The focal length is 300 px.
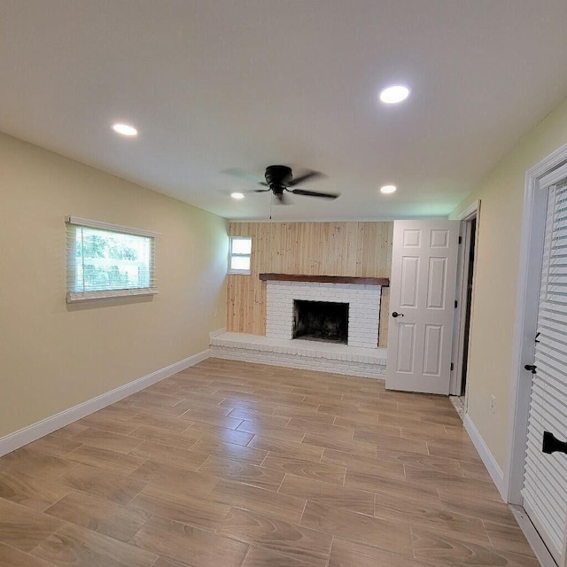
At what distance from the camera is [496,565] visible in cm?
151

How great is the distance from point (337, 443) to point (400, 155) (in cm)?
237

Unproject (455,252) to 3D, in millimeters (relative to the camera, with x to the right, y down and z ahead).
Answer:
(2049, -374, 3623)

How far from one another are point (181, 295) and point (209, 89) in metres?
3.15

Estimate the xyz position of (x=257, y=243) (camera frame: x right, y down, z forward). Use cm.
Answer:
(-47, -72, 543)

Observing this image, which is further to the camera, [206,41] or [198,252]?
[198,252]

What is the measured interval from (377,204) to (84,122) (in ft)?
10.3

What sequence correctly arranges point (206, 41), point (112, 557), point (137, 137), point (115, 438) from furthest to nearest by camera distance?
1. point (115, 438)
2. point (137, 137)
3. point (112, 557)
4. point (206, 41)

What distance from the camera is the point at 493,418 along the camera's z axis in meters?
2.26

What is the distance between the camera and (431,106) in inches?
63.3

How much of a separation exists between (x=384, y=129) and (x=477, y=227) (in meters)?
1.63

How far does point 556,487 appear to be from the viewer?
151cm

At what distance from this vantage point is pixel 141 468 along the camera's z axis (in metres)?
2.16

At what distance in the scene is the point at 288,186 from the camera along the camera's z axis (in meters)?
2.83

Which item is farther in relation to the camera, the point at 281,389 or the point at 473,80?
the point at 281,389

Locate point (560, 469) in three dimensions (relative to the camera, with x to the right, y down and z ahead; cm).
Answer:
(136, 91, 150)

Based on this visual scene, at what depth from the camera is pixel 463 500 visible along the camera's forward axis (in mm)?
1937

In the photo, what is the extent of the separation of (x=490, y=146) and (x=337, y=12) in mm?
1600

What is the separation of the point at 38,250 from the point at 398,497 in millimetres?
3196

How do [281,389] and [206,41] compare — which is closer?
[206,41]

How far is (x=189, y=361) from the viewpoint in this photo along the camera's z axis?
4484 mm

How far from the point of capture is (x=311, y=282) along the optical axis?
5.06 m

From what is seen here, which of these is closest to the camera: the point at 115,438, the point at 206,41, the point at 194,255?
the point at 206,41
